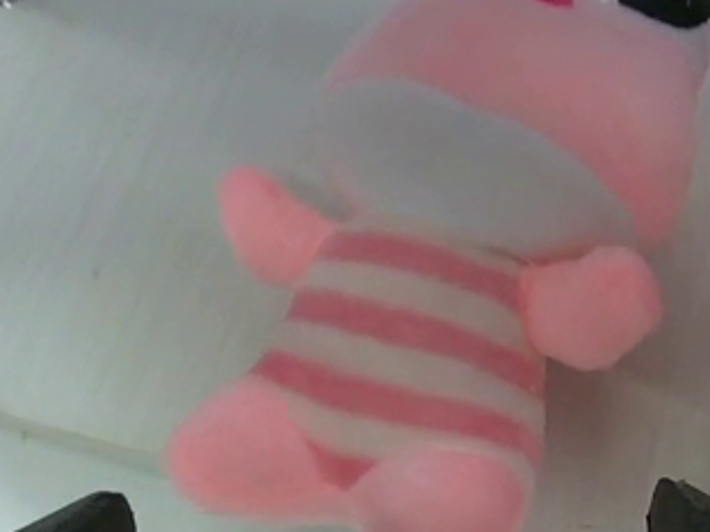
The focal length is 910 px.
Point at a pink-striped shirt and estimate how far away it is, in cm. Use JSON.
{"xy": [402, 348], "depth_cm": 21.7}
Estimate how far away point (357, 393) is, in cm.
21.8
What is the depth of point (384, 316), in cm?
22.0
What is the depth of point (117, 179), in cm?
32.4
